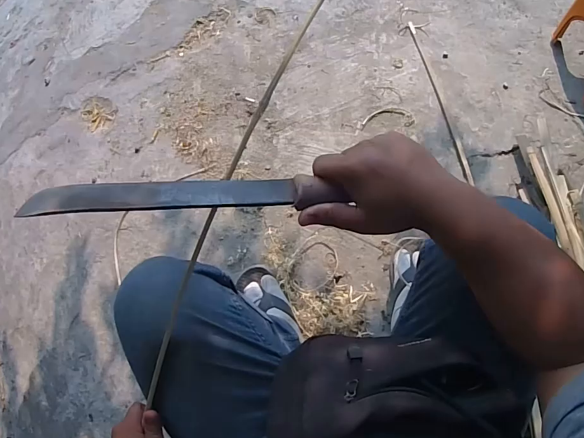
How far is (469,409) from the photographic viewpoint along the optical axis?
0.912 feet

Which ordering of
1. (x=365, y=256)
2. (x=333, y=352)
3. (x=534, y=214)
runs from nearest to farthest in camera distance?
(x=333, y=352) < (x=534, y=214) < (x=365, y=256)

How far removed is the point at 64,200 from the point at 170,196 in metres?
0.113

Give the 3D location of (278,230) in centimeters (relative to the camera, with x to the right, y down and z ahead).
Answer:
(-2.9, 2.4, 84.9)

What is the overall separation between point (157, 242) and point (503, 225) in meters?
0.747

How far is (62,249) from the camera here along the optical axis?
88.0 centimetres

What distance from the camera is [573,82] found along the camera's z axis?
82.6cm

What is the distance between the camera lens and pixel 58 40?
1133mm

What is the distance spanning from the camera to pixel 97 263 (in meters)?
0.862

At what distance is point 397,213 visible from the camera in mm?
335

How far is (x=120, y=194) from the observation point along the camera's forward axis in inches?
13.18

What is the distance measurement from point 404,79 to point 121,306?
826mm

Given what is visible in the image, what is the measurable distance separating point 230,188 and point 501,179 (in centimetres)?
70.2

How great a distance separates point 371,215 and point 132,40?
1.082 metres

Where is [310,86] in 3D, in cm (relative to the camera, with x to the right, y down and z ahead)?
(4.2, -32.8, 93.7)

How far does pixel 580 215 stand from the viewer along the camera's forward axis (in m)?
0.693

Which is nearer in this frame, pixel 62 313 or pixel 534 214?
pixel 534 214

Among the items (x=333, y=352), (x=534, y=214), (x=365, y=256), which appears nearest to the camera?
(x=333, y=352)

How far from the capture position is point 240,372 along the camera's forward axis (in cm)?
41.3

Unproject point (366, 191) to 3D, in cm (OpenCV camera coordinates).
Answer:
(6.5, -2.4, 33.4)

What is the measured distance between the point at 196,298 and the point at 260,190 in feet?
0.523
